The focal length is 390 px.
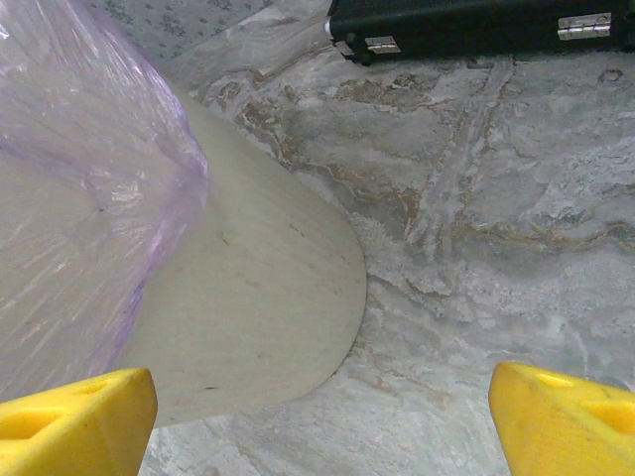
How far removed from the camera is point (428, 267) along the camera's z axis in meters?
0.331

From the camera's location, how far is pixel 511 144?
1.048 ft

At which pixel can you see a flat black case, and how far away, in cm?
[476, 25], 31.6 cm

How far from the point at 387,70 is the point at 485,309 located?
0.881ft

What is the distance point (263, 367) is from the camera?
0.261m

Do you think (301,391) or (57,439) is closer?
(57,439)

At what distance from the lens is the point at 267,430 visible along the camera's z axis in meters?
0.378

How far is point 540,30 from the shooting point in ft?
0.966

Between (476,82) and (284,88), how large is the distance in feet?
0.816

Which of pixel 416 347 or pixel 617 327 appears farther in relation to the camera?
pixel 416 347

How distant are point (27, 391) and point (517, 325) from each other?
11.40 inches

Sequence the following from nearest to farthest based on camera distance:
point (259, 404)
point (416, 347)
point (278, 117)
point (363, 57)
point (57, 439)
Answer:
1. point (57, 439)
2. point (259, 404)
3. point (416, 347)
4. point (363, 57)
5. point (278, 117)

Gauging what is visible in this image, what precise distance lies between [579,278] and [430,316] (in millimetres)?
111

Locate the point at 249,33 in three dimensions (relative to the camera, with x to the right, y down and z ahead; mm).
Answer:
(-105, -313, 586)

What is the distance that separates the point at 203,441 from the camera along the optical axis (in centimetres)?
41.9

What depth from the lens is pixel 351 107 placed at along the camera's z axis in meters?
0.429

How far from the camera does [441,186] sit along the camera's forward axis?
1.130ft

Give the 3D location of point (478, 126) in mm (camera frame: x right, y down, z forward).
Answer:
(141, -99, 340)
